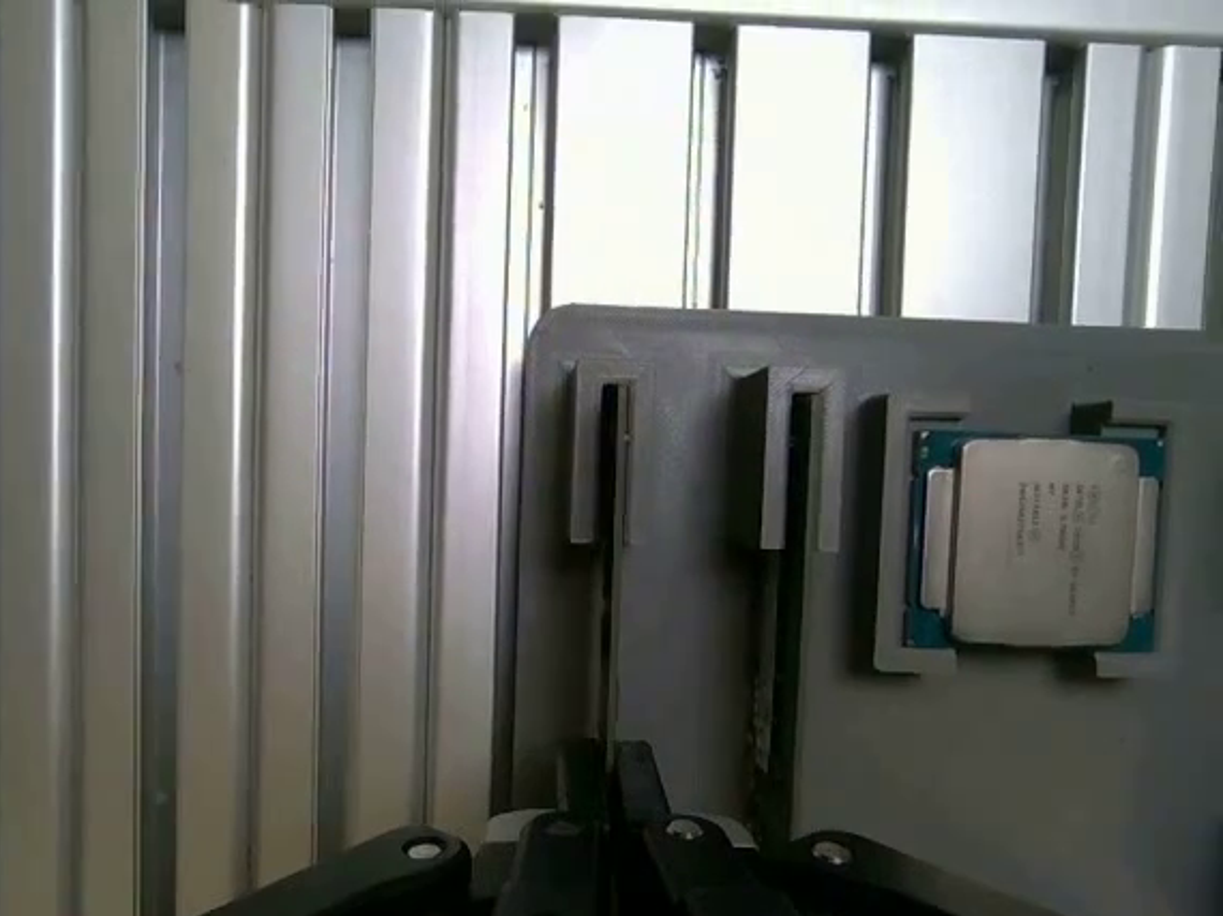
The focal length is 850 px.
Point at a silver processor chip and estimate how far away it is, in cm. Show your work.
Position in the image: (1043, 505)
Edge pixels: (1039, 647), (1050, 441)
Size in pixels = sqrt((1050 - 1039)^2 + (647 - 441)^2) = 206 px
Physical size: about 4.2 cm
Distance = focal length * physical size / size in pixels = 850 * 4.2 / 206 = 17.3 cm
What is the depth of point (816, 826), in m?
0.185
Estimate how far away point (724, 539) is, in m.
0.182
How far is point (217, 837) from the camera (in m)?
0.189
